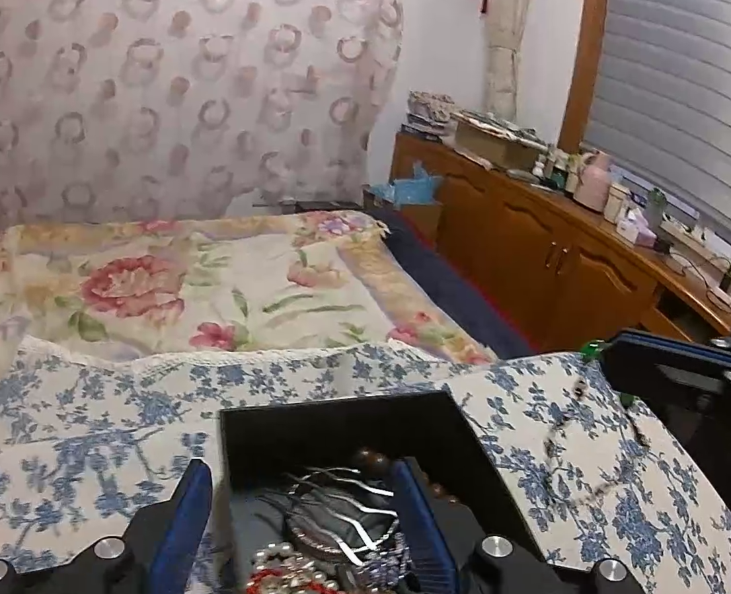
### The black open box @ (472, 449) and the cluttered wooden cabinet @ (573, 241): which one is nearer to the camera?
black open box

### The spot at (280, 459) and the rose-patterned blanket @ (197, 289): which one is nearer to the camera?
spot at (280, 459)

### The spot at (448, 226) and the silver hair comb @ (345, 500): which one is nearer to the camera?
silver hair comb @ (345, 500)

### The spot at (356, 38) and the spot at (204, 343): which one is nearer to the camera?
spot at (204, 343)

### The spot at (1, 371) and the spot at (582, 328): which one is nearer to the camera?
spot at (1, 371)

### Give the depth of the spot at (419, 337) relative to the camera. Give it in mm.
875

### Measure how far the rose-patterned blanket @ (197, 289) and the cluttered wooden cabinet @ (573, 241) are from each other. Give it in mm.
1244

